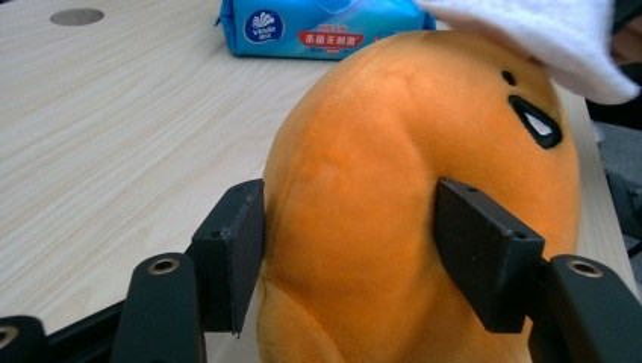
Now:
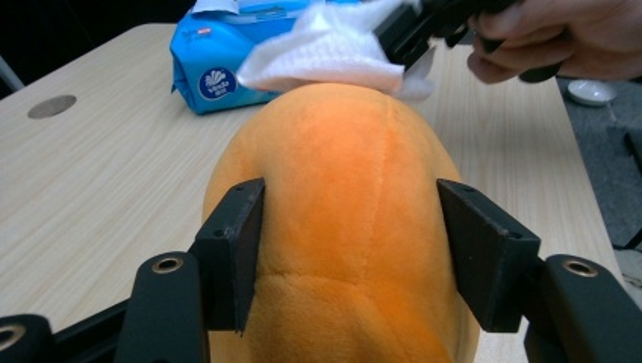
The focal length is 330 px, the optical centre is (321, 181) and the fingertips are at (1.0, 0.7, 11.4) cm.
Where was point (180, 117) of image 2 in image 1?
[216, 54]
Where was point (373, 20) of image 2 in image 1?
out of view
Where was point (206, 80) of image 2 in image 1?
[253, 21]
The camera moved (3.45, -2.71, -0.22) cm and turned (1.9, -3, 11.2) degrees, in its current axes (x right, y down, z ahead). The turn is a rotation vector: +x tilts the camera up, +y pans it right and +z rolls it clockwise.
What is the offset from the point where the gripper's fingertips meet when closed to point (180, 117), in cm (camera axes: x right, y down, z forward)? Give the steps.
Same point in image 1: (216, 54)
Lens distortion: small
With the camera's turn undone = (216, 54) rotated by (-1.9, 3, -11.2) degrees = (215, 89)
Disparity in x = 215 − 180 = 35 px
Pixels from centre = 215 − 321 = -106 px
Depth = (focal length × move right − pixels from centre × move ahead) / disparity = (330 × 3.45 − (-106) × (-0.22)) / 35 = (1138.5 − 23.32) / 35 = 1115.18 / 35 = 31.9 cm
Right of the camera = (x − centre x) × depth / focal length = (180 − 321) × 31.9 / 330 = -13.6 cm
Down from the camera = (y − centre y) × depth / focal length = (117 − 181) × 31.9 / 330 = -6.2 cm
From the fingertips = (right, down, depth) − fingertips = (-13.6, -6.2, 31.9) − (1.0, 0.7, 11.4) = (-14.6, -6.9, 20.5) cm
Is that point where the fingertips would close? no
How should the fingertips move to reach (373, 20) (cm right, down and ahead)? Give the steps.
Same point in image 1: out of view, so can't triangulate
Depth by eye ≈ 14.2 cm
Right of the camera = (x − centre x) × depth / focal length = (373 − 321) × 14.2 / 330 = 2.2 cm
Down from the camera = (y − centre y) × depth / focal length = (20 − 181) × 14.2 / 330 = -6.9 cm
From the fingertips = (right, down, depth) − fingertips = (2.2, -6.9, 14.2) − (1.0, 0.7, 11.4) = (1.2, -7.6, 2.8) cm
Is that point where the fingertips would close? no
